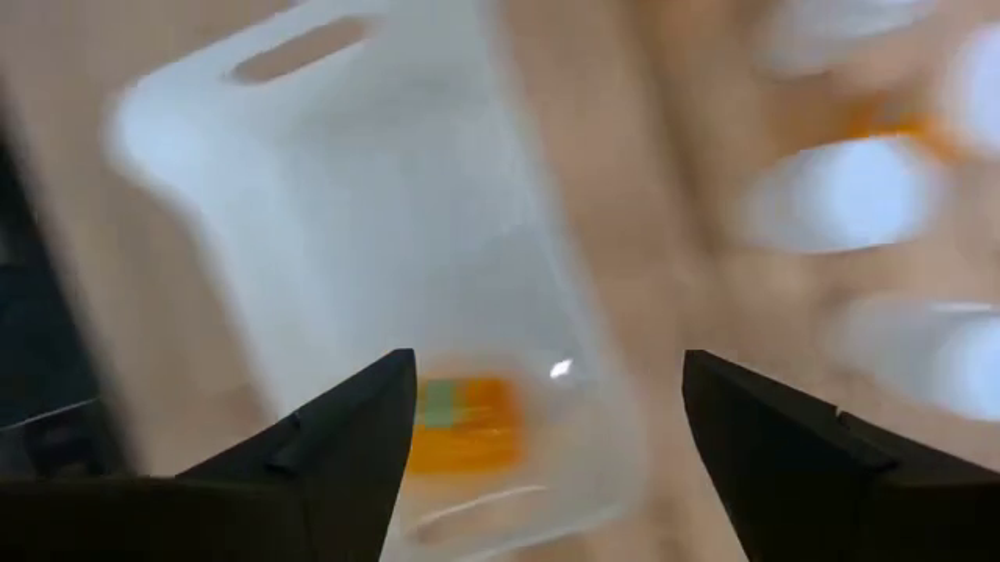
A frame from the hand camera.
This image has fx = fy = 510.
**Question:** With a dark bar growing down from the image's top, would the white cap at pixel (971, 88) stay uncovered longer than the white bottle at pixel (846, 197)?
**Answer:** No.

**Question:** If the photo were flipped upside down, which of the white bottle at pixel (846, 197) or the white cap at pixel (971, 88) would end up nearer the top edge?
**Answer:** The white bottle.

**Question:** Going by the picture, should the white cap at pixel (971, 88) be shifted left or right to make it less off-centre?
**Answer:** Left.

